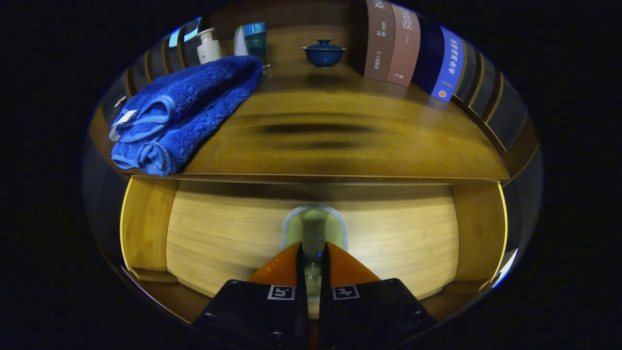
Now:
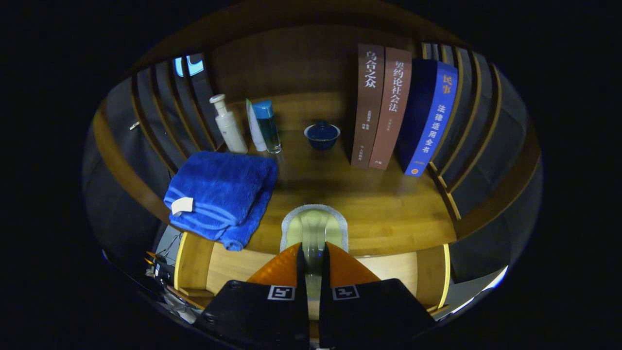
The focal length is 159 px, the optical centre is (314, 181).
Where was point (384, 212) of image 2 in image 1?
[428, 122]
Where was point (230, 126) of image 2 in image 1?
[212, 50]
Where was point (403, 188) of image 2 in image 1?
[436, 107]
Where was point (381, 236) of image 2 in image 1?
[440, 150]
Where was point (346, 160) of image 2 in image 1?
[356, 74]
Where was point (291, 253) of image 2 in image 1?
on the gripper
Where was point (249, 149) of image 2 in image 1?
hidden
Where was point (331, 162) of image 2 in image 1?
[336, 74]
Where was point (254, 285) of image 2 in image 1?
on the gripper
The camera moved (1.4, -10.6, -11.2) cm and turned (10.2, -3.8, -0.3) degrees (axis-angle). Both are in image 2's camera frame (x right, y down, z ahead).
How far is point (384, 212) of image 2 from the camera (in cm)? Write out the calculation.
Same point in image 1: (428, 122)
Lens distortion: too large to triangulate
Depth ≈ 23.8 cm
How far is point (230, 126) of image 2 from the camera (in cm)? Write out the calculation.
Same point in image 1: (212, 50)
Lens distortion: too large to triangulate
Depth ≈ 28.9 cm
